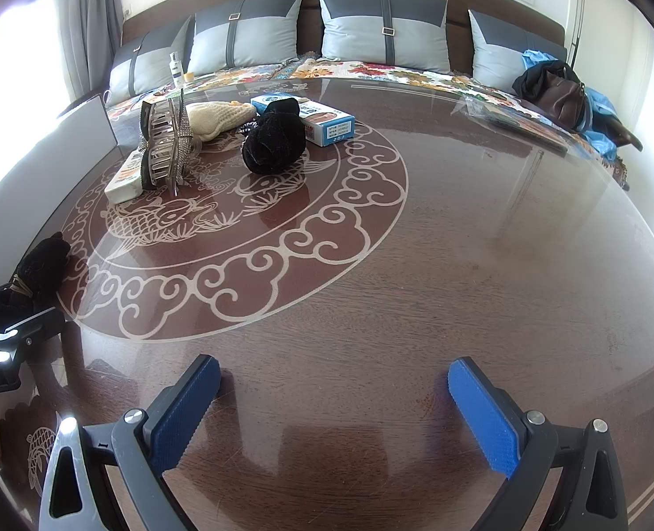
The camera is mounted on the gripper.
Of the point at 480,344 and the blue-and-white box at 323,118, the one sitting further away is the blue-and-white box at 323,118.
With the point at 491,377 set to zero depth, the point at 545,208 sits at 8.3 cm.
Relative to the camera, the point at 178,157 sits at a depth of 19.1 cm.
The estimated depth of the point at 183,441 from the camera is 6.9 cm.
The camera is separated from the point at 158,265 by 15.1 cm.
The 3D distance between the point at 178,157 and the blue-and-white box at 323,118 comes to 13.4 cm.
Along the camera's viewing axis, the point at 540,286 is 13.6 cm out.
